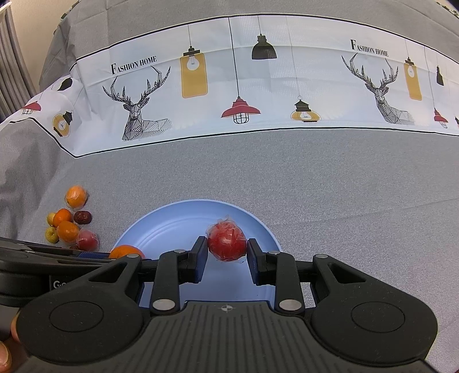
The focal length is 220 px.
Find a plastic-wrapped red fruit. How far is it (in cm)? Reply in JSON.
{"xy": [227, 241], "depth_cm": 14.0}
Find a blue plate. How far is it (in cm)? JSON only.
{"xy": [172, 227], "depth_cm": 26.1}
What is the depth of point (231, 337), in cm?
4.5
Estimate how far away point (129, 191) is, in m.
0.330
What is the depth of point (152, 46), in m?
0.422
